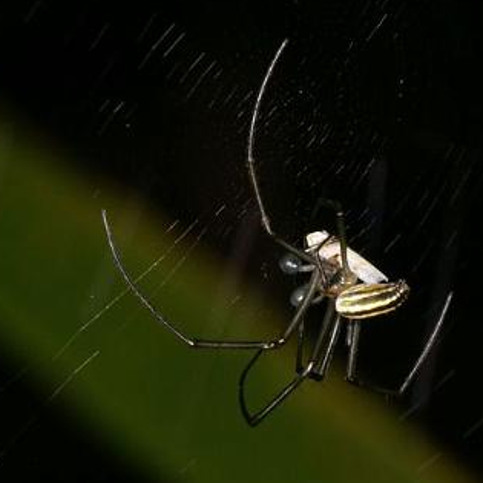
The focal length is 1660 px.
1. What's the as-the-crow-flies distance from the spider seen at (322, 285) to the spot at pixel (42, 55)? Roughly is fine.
0.03 m
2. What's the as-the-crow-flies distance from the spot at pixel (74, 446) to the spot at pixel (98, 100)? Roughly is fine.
0.04 m
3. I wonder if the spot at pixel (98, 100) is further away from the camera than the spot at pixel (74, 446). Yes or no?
No
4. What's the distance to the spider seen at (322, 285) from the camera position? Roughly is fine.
0.14 m
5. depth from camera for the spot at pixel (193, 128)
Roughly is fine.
0.13 m
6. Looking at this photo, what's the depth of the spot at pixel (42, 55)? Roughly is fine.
0.14 m
